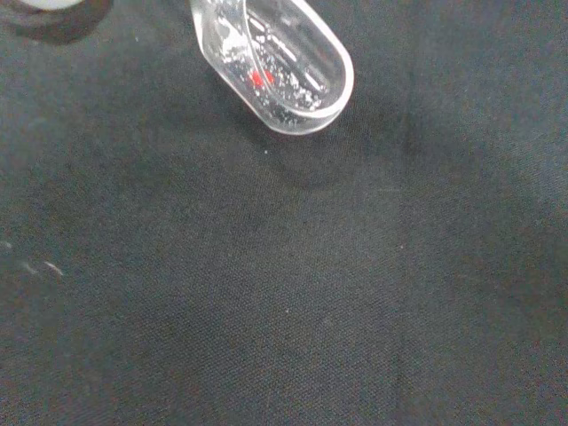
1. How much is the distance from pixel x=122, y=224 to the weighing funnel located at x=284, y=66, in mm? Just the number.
79
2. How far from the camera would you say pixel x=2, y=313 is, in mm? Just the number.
142
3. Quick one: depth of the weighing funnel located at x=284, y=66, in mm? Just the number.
190
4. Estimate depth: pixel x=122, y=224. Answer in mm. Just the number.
159
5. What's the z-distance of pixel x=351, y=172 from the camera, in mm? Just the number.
180
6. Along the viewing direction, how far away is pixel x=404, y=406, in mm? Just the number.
147
